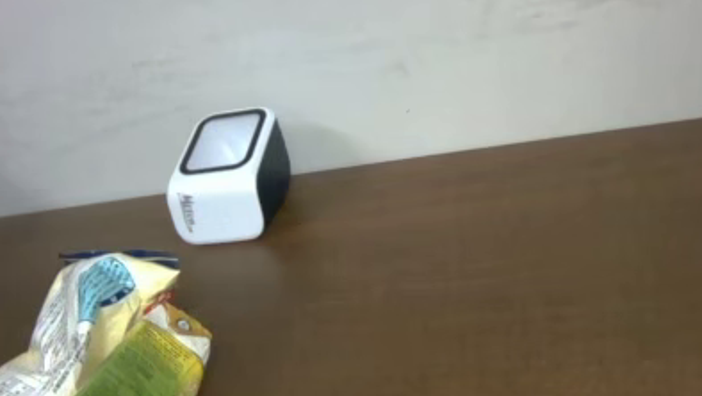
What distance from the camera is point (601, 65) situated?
1.827ft

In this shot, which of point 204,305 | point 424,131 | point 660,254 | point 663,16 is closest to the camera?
point 660,254

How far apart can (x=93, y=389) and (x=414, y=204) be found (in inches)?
12.32

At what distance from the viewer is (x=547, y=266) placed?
1.325 ft

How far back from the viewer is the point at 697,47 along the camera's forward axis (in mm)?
530

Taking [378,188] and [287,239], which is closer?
[287,239]

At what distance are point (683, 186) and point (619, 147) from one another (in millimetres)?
101

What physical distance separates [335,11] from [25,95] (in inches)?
14.48

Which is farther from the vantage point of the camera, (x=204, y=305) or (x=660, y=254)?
(x=204, y=305)

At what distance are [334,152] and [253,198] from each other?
0.494 feet

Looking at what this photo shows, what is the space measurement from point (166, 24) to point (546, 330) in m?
0.49

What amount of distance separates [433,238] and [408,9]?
236 millimetres

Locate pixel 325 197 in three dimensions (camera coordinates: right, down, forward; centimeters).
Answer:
(-2.4, -0.1, 60.2)

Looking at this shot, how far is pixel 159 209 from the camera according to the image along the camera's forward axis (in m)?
0.68

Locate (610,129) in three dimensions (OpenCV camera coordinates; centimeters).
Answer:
(27.4, -7.3, 58.5)

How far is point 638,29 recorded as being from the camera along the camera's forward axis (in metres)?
0.54

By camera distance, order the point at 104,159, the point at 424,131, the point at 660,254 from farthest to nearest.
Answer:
the point at 104,159 > the point at 424,131 > the point at 660,254

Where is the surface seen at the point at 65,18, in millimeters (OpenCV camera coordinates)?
(-291, -183, 642)

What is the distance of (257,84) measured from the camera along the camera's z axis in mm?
637

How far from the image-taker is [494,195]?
52.0 cm

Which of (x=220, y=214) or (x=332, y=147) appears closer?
(x=220, y=214)

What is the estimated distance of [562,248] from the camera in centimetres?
42.0

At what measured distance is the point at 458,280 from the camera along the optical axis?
0.42 m
